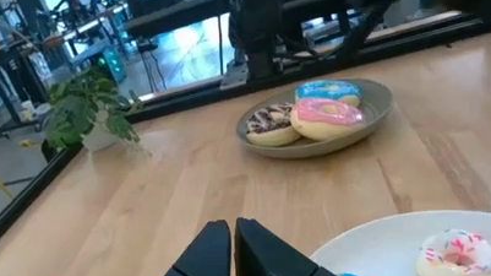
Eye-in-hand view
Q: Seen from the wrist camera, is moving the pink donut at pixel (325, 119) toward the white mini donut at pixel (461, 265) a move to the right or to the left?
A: right
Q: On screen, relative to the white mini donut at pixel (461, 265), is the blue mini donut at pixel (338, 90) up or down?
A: up
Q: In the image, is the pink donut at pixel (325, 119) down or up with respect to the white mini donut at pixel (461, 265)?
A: up
